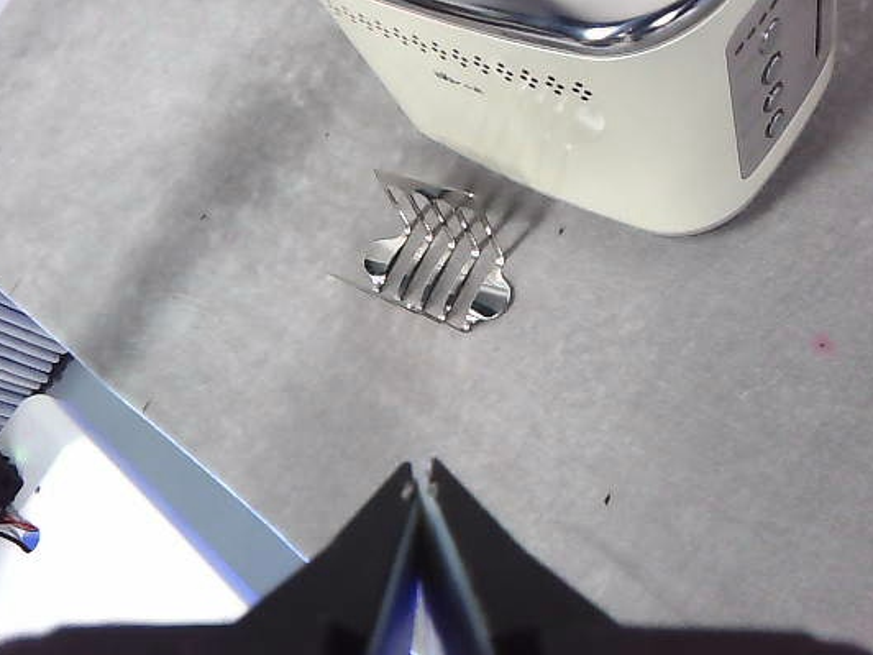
Is the rack seen at (440,251) leftward or rightward of the gripper?
Right.
Estimate the camera's range to the rack seen at (440,251). (Unit: cm)
49.0 centimeters.
